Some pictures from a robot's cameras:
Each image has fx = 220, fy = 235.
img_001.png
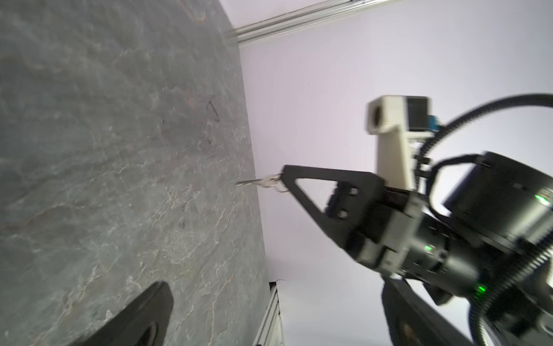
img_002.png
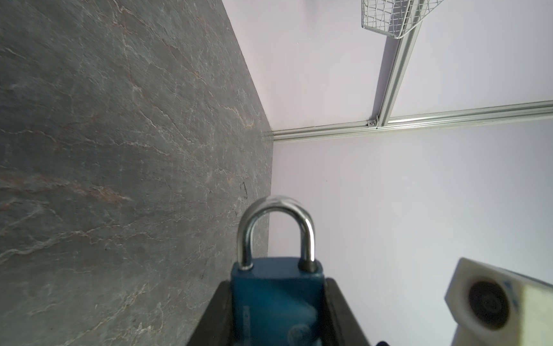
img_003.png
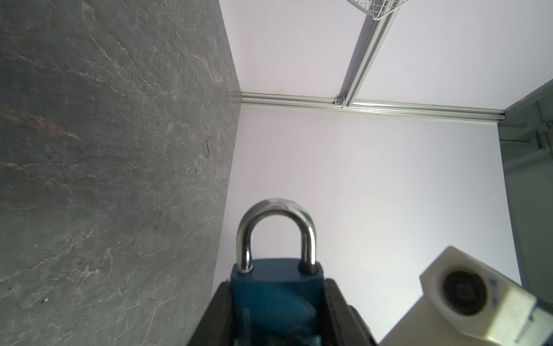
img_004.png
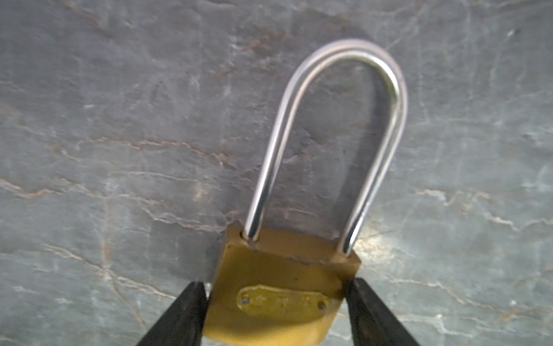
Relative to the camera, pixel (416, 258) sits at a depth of 10.0 centimeters.
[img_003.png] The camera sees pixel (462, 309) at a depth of 11.1 centimeters.
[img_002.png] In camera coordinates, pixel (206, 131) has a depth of 33.9 centimeters.
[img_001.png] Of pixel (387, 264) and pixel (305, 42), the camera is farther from pixel (305, 42).
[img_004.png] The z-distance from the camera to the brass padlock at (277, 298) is 8.6 centimeters.
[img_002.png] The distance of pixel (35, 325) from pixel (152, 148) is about 15.0 centimeters.
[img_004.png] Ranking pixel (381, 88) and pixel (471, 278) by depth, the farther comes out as pixel (471, 278).
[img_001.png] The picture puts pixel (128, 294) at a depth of 17.2 centimeters.
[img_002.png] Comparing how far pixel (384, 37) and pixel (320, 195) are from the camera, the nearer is pixel (384, 37).
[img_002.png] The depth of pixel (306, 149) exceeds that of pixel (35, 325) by 69.1 centimeters.
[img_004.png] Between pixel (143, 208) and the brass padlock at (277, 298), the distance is 6.7 centimeters.
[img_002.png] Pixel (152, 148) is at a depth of 22.9 centimeters.
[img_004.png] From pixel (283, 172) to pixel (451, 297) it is 10.0 centimeters.
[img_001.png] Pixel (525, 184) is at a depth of 16.6 centimeters.
